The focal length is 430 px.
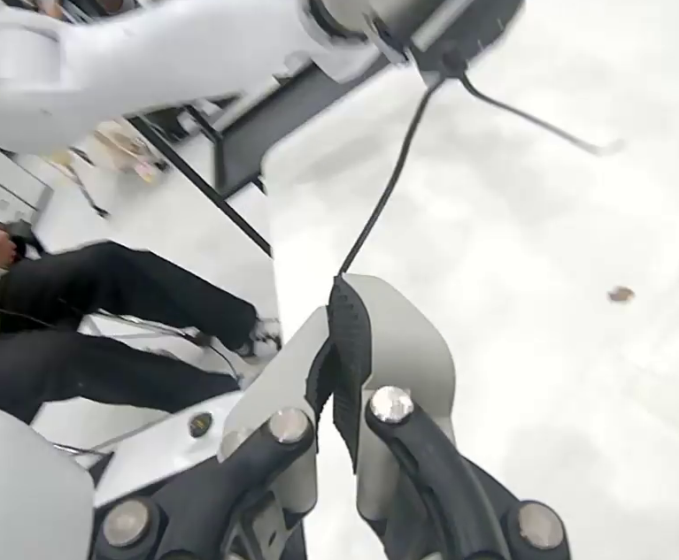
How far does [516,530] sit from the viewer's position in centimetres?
6.5

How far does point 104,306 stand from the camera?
0.872 meters

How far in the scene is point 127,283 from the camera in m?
0.861

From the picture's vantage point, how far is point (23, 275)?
0.839 meters

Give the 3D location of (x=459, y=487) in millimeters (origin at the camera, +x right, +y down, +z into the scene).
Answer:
(18, 33, 67)

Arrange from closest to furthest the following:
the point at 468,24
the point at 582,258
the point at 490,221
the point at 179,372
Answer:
the point at 468,24 → the point at 582,258 → the point at 490,221 → the point at 179,372

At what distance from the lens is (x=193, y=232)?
1.571m

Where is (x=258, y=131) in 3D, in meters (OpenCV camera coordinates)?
(-0.204, -0.336, 0.998)

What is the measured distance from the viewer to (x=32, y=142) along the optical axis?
391mm

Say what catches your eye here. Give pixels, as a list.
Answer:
- black zip tie (389, 193)

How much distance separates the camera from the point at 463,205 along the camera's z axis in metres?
0.360

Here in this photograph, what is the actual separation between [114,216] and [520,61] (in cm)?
199.1

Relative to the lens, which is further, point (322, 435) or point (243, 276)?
point (243, 276)

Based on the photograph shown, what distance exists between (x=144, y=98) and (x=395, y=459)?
1.330 ft

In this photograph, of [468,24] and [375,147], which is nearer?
[468,24]

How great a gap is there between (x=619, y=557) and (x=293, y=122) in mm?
917

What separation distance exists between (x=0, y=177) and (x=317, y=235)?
238.1cm

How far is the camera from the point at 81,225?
6.821 ft
